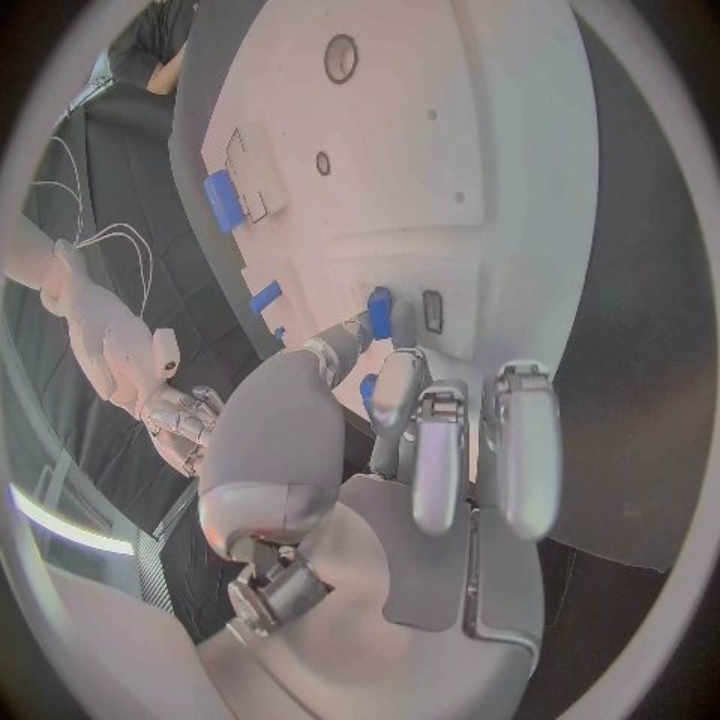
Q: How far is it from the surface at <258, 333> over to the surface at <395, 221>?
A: Somewhere around 494 mm.
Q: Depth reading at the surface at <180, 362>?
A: 753 mm, roughly.
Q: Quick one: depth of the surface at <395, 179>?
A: The camera is 83 mm from the surface at <395, 179>.
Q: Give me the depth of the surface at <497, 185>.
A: The surface at <497, 185> sits about 63 mm away.
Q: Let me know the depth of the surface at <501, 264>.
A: 81 mm from the camera.
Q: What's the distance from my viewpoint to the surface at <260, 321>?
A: I'd say 418 mm.
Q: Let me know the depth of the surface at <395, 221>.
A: 98 mm.
